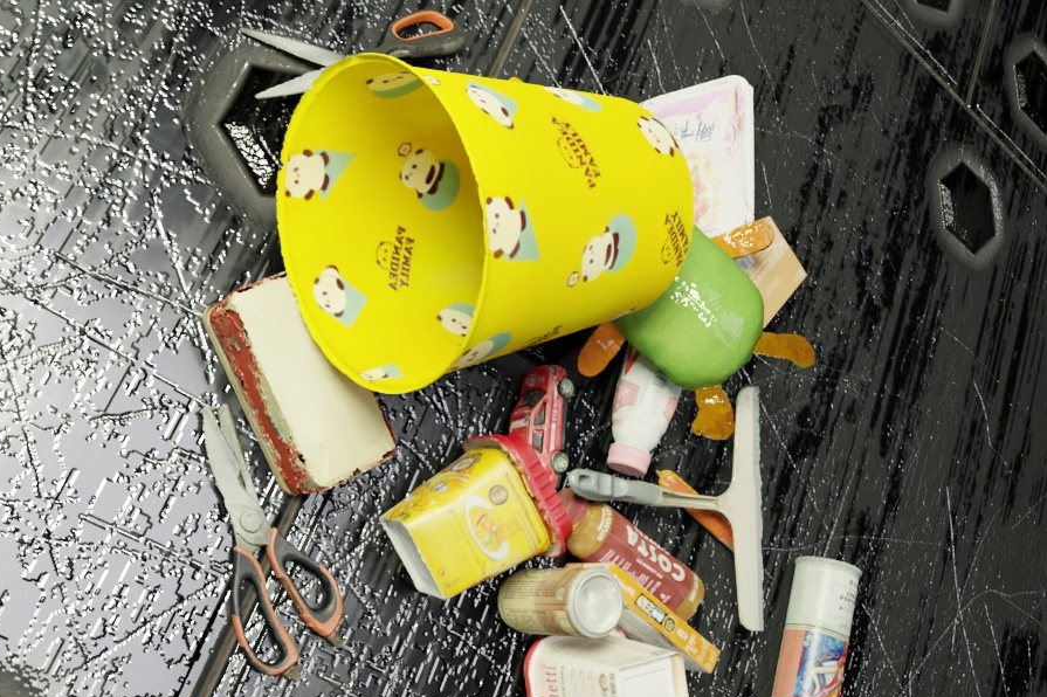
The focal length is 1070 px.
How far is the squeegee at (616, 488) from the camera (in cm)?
101.2
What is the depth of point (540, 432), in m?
0.96
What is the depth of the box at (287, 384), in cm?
84.4
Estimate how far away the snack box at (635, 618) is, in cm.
100.2
